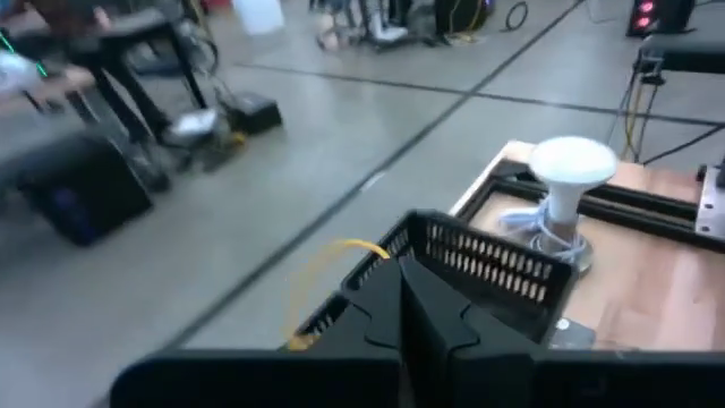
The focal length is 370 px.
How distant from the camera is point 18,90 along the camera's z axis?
2008mm

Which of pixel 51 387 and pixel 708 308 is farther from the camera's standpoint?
pixel 51 387

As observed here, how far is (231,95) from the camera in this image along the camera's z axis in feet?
11.804

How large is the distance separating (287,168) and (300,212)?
1.940ft

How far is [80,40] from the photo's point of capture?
248.3 cm

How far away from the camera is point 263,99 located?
3.372m

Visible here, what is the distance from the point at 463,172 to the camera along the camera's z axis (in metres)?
2.244

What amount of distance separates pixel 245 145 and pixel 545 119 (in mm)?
2342

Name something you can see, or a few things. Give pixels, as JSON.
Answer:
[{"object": "mesh bin", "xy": [497, 266]}]

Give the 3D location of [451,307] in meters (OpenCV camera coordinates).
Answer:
(0.017, 0.020, 0.074)

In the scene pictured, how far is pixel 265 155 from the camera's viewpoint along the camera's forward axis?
2.858 metres

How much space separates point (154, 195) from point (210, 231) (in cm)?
79.1

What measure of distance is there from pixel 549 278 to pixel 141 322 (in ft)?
6.230

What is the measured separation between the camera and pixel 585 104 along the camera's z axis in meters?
2.682

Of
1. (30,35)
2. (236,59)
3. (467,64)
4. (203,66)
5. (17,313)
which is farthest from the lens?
(236,59)

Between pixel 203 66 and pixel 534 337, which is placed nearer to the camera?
pixel 534 337

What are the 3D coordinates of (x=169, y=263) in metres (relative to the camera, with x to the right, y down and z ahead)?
(-1.076, 0.304, 2.000)

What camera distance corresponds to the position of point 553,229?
0.489 meters
